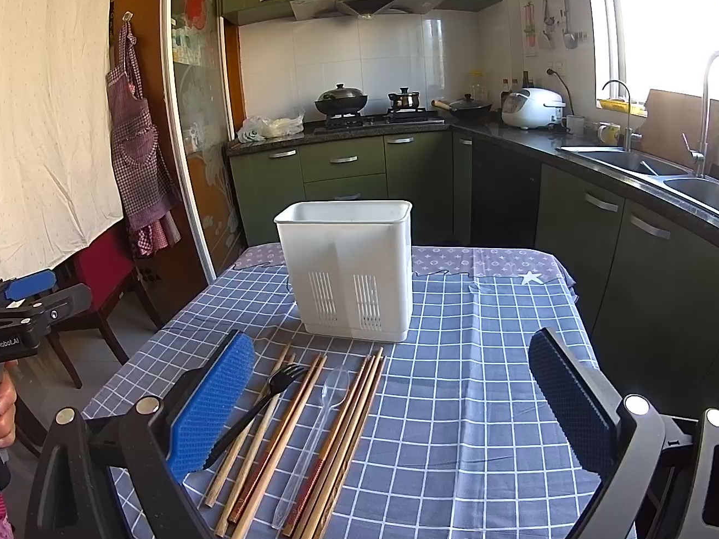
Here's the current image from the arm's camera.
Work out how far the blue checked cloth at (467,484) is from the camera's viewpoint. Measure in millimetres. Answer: Close to 220 mm.
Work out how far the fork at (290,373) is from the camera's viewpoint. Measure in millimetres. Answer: Close to 352 mm.
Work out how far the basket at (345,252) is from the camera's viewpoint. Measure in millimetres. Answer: Close to 348 mm.
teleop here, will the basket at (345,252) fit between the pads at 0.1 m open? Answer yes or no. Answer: no
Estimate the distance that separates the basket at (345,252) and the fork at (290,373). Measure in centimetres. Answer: About 15 cm, straight-line.
